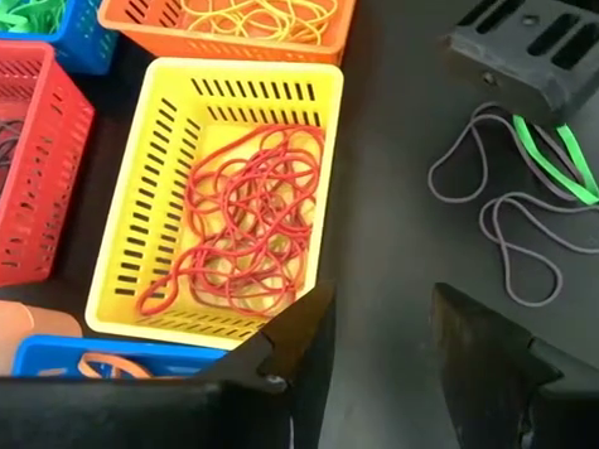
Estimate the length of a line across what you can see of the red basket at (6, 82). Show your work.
Actual span ≈ 14.5 cm
Edge pixels: (17, 42), (17, 283)
Apparent span = 283 - 42 = 241 px
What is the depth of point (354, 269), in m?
0.25
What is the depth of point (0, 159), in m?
0.29
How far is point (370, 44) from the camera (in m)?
0.29
